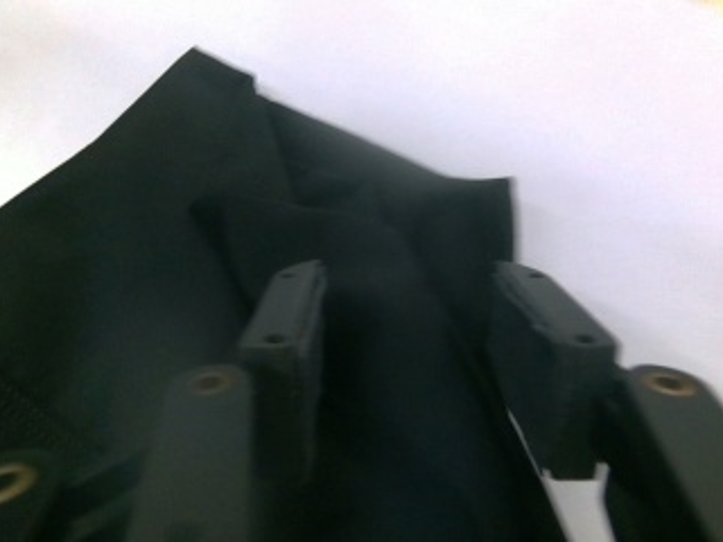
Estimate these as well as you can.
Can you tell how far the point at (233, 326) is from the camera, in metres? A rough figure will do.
Looks like 0.12m.
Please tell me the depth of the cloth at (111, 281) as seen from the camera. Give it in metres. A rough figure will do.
Close to 0.13m.
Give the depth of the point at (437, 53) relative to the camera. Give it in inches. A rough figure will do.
Close to 8in.
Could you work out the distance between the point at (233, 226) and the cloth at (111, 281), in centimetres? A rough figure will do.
Estimated: 3cm.
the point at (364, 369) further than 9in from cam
No
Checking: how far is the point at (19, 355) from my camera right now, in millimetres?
The point at (19, 355) sits about 112mm away.
